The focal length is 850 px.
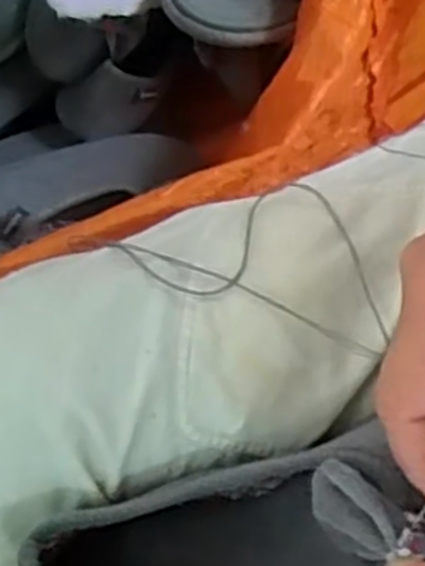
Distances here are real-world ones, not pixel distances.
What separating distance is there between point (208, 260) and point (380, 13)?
399 millimetres

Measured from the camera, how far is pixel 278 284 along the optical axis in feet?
1.176

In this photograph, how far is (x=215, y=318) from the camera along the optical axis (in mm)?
357

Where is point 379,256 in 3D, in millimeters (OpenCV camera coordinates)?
(72, -12, 370)

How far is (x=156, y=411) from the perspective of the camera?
1.166 ft

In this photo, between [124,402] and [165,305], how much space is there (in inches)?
1.71

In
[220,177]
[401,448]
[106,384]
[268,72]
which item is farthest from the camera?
[268,72]

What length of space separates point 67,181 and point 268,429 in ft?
1.279

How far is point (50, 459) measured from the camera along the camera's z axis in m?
0.354

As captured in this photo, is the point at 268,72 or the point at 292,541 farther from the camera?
the point at 268,72

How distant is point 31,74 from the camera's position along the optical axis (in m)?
0.726

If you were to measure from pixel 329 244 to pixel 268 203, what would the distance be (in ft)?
0.113

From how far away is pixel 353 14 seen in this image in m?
0.648

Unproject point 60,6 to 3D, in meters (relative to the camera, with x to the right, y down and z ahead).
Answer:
(-0.112, -0.203, 0.610)

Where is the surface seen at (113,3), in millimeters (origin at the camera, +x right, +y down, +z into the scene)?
(-76, -215, 641)

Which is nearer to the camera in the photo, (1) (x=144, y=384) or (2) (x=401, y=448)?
(2) (x=401, y=448)

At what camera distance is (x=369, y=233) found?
14.92 inches

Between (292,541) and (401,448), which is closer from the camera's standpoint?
(401,448)

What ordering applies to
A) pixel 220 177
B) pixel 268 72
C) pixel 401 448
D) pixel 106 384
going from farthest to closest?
pixel 268 72 → pixel 220 177 → pixel 106 384 → pixel 401 448

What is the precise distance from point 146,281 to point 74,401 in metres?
0.058

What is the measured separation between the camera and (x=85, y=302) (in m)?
0.369

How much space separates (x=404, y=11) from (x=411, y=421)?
56.5 centimetres

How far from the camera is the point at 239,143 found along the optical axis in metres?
0.761
